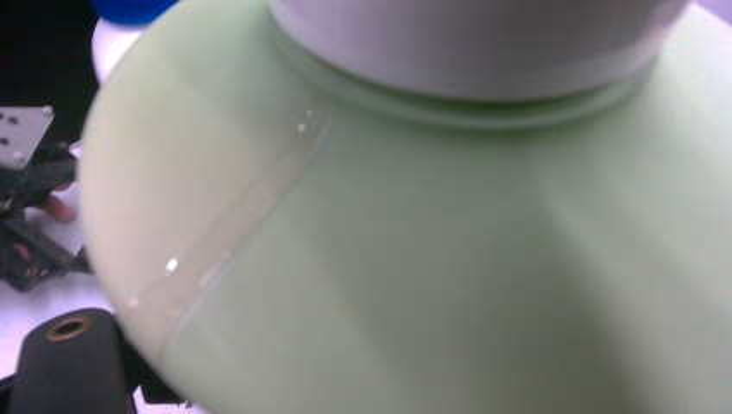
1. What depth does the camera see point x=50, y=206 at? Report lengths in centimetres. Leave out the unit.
31.7
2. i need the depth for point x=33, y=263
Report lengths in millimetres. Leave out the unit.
271
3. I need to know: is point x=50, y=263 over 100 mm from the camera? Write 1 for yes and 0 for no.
1
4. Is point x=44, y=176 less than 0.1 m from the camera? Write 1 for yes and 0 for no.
0
